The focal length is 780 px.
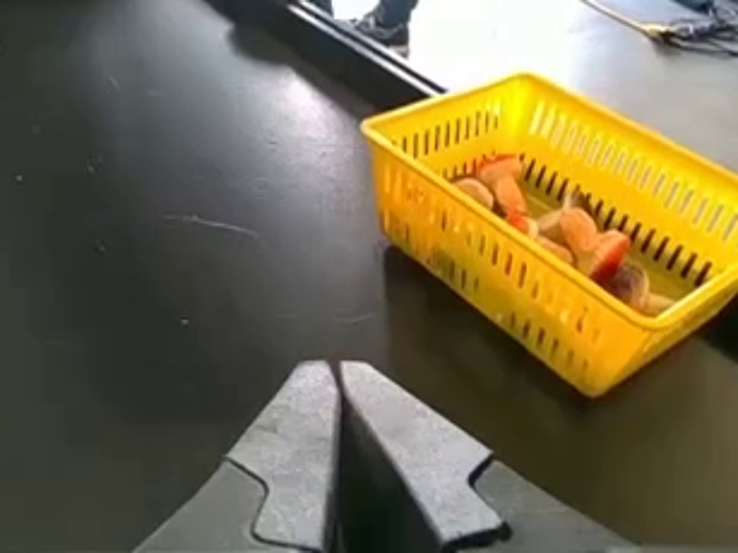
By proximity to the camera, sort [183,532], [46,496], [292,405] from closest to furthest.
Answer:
[183,532] → [292,405] → [46,496]

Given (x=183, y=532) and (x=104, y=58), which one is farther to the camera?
(x=104, y=58)

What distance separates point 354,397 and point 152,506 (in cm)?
19.5

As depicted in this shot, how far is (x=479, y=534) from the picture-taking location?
0.063 meters

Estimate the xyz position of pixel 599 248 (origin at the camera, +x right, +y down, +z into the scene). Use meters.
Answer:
(0.100, -0.012, 0.362)

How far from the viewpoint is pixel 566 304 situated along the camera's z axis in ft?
1.010

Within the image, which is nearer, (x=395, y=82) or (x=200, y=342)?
(x=200, y=342)

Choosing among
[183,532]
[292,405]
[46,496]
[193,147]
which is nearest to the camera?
[183,532]

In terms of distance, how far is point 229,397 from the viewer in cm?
30.3

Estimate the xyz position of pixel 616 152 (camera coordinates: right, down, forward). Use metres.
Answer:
(0.113, -0.058, 0.381)

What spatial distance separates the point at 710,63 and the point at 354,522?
324.0 cm

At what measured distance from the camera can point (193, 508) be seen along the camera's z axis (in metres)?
0.065

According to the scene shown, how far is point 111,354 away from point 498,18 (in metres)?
3.055

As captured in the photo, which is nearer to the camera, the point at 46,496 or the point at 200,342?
the point at 46,496

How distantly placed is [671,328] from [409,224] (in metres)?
0.122

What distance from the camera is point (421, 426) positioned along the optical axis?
84mm

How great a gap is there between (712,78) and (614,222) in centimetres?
279.4

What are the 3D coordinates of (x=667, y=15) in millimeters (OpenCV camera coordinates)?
(1179, -1048, 3297)

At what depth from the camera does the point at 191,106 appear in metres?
0.473

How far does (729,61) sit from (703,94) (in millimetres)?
373

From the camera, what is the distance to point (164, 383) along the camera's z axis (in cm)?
30.3

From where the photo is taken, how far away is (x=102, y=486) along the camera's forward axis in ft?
0.865

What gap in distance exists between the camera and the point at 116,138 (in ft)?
1.430
